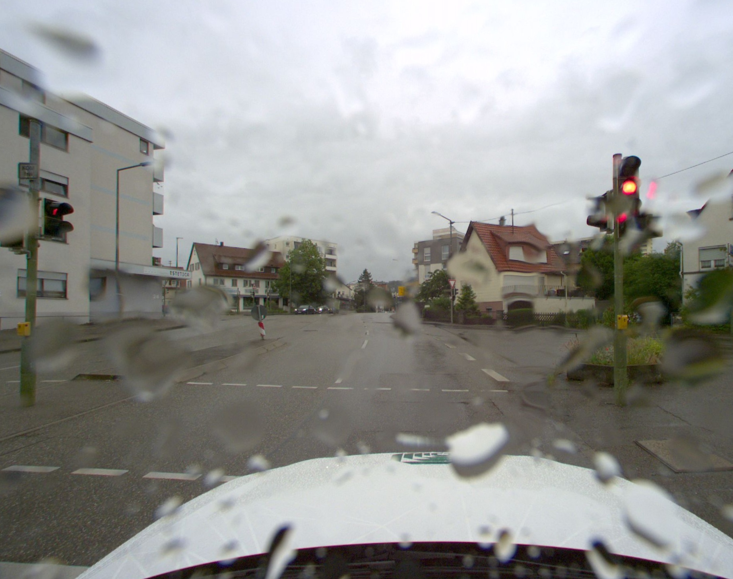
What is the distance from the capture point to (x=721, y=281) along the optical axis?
64.7 feet

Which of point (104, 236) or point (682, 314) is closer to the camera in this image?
point (682, 314)

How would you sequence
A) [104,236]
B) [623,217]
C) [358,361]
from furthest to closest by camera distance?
[104,236], [358,361], [623,217]

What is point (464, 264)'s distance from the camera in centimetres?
3683

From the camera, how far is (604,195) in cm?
522

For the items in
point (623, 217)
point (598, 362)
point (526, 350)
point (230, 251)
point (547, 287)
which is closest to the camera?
point (623, 217)

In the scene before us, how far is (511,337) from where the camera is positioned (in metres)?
16.7

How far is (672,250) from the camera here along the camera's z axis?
26222 mm

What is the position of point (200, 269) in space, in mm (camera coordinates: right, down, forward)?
(-28930, -3433, 74826)

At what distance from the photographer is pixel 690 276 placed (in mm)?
20947

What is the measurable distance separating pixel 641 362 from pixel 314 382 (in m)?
6.00

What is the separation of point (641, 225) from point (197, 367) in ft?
29.1

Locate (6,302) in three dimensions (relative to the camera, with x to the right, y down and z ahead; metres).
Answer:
(-18.73, 0.75, 23.45)

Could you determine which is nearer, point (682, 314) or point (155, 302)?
point (682, 314)

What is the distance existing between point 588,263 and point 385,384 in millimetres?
37538

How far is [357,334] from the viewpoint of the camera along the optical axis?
1936cm

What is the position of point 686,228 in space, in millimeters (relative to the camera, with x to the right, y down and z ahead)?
(19054, -3593, 21030)

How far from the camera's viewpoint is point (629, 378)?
6033 mm

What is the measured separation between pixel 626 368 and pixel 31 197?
958cm

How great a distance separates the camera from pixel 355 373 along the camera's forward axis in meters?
8.79

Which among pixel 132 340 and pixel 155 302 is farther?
pixel 155 302

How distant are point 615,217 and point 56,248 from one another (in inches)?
1179

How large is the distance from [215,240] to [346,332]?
66299 millimetres
